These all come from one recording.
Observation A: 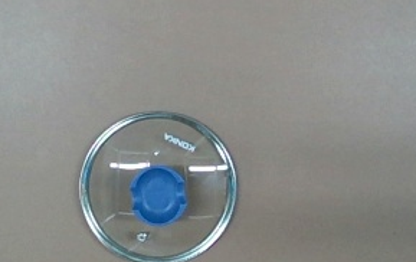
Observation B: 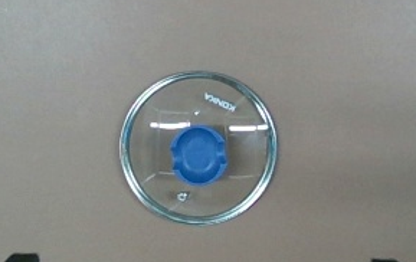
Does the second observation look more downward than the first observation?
yes

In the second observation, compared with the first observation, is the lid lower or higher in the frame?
higher

